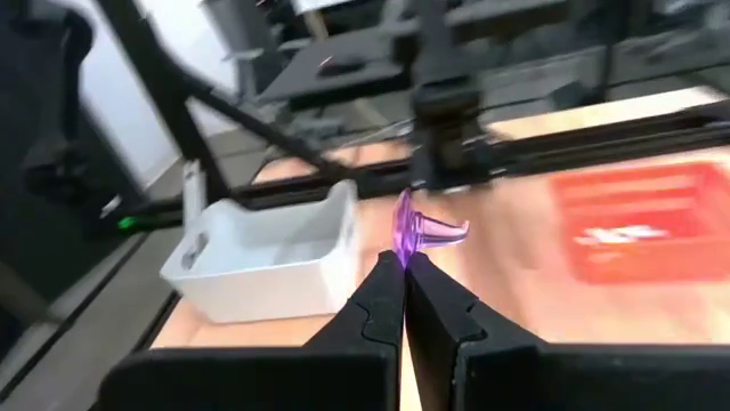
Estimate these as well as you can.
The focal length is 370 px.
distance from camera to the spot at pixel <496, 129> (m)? 0.631 meters, roughly.
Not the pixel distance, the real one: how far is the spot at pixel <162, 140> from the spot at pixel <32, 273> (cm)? My estimate is 153.5 centimeters.
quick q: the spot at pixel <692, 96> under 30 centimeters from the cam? No
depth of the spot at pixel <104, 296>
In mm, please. It's 1907 millimeters away.
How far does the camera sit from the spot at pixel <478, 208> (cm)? Its depth is about 47.2 centimeters.
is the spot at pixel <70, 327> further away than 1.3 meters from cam Yes
